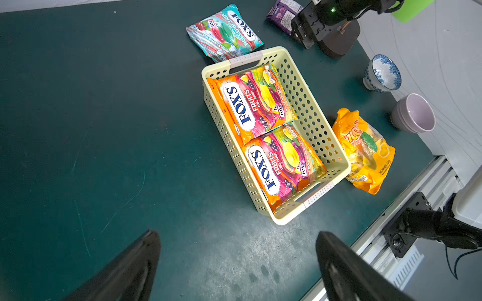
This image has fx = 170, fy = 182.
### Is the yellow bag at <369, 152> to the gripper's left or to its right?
For the yellow bag at <369, 152>, it's right.

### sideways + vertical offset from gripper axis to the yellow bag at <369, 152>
Move the gripper 319 mm to the right and 110 mm down.

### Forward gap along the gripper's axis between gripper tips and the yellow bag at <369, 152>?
Close to 297 mm.

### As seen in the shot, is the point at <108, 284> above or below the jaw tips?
In the shot, the point at <108, 284> is below the jaw tips.

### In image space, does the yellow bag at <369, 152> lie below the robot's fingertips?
No.

